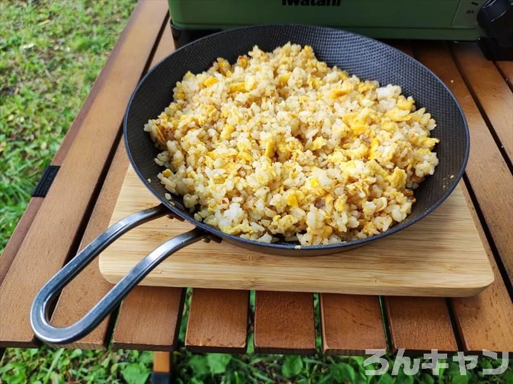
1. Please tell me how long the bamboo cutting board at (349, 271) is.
24.9 cm.
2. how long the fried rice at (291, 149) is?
20.2 cm.
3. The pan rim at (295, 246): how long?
19.8 cm.
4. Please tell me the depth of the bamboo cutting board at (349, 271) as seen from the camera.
39.3 cm.
